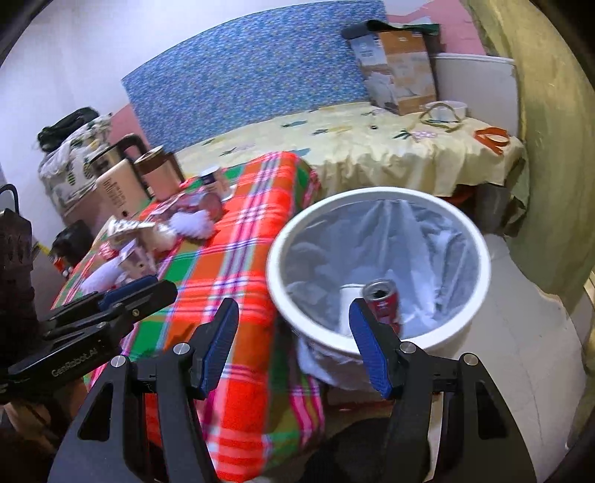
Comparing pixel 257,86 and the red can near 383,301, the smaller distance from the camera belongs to the red can near 383,301.
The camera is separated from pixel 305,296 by 27.4 cm.
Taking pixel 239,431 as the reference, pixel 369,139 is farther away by 56.2 cm.
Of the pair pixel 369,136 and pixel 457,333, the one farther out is pixel 369,136.
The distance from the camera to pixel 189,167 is 103.9 cm.
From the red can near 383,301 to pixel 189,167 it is 110.2 cm.
